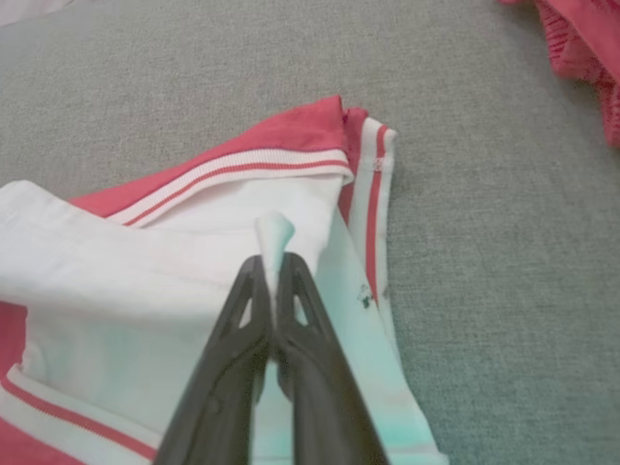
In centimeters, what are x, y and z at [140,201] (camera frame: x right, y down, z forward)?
(-6.8, -1.2, 17.5)

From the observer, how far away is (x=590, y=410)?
14.3 centimetres

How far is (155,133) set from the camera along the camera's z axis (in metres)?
0.225

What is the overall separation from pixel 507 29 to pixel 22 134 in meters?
0.266

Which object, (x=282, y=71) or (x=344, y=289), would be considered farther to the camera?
(x=282, y=71)

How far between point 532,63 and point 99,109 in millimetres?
222

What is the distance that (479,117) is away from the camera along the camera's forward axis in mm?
204

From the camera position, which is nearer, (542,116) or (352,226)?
(352,226)

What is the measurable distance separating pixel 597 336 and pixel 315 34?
0.200 meters

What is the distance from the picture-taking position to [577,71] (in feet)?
0.635

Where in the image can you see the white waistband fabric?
(275, 232)

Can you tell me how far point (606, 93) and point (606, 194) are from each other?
46mm

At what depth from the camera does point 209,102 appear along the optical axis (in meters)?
0.233

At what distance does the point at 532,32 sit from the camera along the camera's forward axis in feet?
0.757

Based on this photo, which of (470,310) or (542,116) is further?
(542,116)

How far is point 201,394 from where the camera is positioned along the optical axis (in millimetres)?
68

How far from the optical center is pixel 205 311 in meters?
0.131

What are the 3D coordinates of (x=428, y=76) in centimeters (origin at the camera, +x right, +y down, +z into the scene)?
(5.7, -7.5, 22.3)
